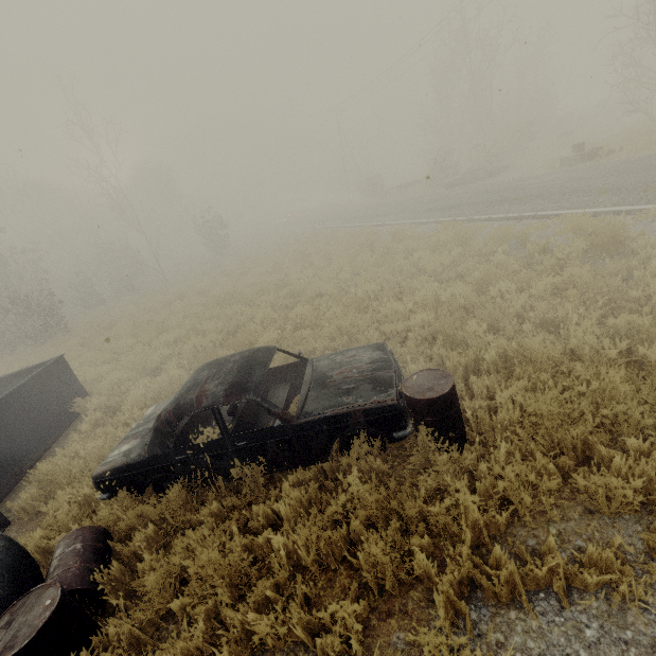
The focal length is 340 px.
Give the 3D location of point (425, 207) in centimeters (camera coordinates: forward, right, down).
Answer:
(1924, 553, -684)

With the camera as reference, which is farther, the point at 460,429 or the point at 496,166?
the point at 496,166

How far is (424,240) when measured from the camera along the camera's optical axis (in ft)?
41.0

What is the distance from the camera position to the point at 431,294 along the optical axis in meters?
7.02

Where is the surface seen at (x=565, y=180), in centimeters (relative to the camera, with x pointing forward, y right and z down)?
(1329, 928, -576)

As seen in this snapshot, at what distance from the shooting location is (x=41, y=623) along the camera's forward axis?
2648 mm

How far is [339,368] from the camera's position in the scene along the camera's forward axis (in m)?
4.63

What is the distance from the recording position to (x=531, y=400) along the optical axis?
3822mm

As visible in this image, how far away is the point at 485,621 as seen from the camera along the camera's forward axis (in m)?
2.48

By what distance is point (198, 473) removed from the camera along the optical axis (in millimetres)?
4263

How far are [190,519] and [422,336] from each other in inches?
178

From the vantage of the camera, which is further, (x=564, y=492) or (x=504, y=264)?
(x=504, y=264)

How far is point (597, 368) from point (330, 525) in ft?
12.8

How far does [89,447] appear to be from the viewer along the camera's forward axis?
6074 mm

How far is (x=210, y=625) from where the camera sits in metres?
3.01

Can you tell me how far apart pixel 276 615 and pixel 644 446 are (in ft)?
11.6

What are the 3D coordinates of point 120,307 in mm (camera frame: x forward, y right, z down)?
(23050, -14121, -1371)

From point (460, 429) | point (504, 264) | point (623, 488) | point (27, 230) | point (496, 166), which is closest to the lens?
point (623, 488)

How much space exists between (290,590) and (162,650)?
3.97 feet

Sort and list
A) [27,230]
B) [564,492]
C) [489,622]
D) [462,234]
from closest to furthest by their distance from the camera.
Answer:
[489,622], [564,492], [462,234], [27,230]

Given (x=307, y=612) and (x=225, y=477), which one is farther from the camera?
(x=225, y=477)

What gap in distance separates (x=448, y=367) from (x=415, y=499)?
2.09 meters
